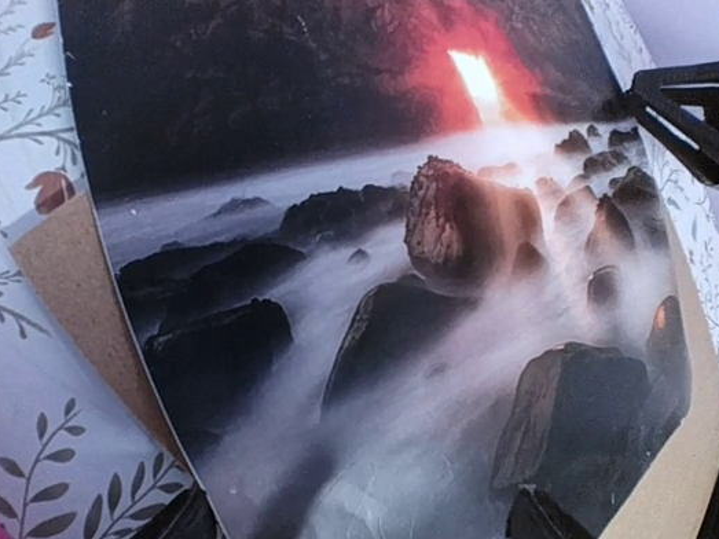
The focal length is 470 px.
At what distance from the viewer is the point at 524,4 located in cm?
21.7

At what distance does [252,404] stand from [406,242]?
65mm

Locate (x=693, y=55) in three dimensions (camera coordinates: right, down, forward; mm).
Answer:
(322, -209, 341)

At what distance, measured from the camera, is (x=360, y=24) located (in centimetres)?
14.8

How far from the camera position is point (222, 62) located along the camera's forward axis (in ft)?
0.386

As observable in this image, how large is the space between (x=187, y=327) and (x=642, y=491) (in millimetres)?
251

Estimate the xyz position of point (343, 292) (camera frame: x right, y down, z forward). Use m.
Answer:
(-0.004, 0.006, 0.124)

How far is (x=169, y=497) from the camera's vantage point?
96 millimetres

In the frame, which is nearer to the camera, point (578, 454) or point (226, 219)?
point (226, 219)

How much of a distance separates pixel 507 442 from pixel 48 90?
177 millimetres

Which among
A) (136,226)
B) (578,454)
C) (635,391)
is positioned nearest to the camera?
(136,226)

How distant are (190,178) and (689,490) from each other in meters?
0.365

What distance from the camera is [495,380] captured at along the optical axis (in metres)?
0.151

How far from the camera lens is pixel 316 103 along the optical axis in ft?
0.433

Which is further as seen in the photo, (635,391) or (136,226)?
(635,391)

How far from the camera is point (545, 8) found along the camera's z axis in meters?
0.231

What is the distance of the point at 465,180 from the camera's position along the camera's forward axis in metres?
0.160

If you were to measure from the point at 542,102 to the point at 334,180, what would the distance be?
0.427ft

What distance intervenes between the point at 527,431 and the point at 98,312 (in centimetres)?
14.5

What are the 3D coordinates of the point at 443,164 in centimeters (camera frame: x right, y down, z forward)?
(2.9, -3.6, 15.6)

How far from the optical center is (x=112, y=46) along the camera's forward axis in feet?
0.334

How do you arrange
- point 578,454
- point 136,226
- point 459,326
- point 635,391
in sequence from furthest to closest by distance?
point 635,391 > point 578,454 > point 459,326 > point 136,226

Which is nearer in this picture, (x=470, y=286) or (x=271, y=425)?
(x=271, y=425)
